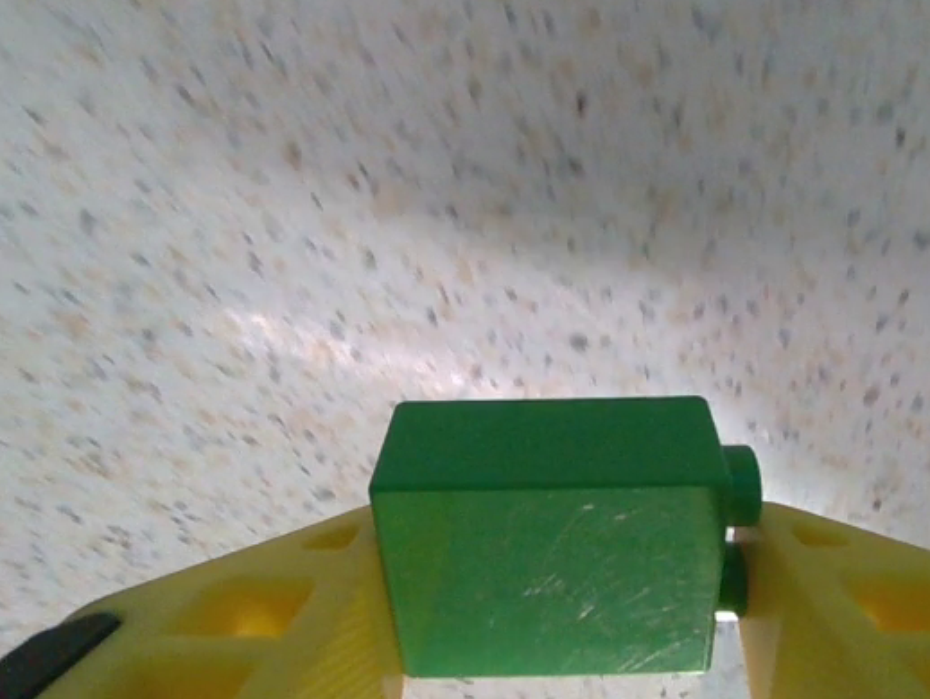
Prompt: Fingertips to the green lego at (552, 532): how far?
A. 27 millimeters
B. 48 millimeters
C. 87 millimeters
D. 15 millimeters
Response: D.

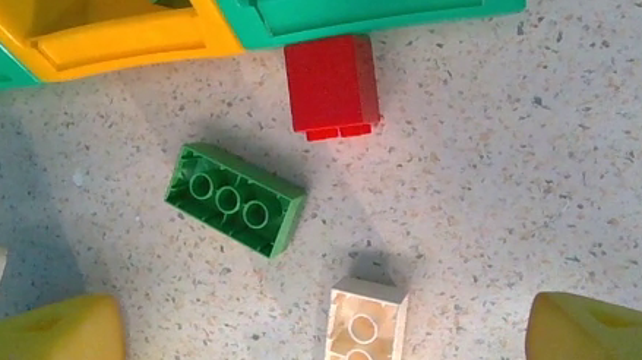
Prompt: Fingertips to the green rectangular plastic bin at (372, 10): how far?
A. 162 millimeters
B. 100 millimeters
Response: A.

